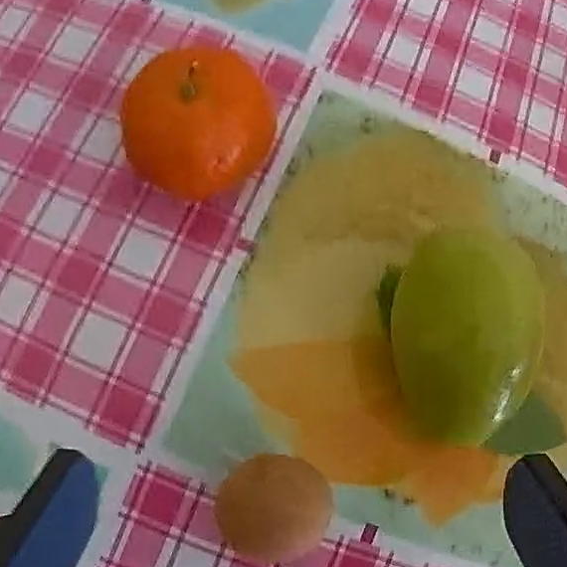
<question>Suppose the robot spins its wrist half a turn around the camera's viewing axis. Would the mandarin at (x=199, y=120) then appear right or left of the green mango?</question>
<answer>right</answer>
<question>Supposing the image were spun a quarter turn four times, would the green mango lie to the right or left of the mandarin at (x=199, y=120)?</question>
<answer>right</answer>
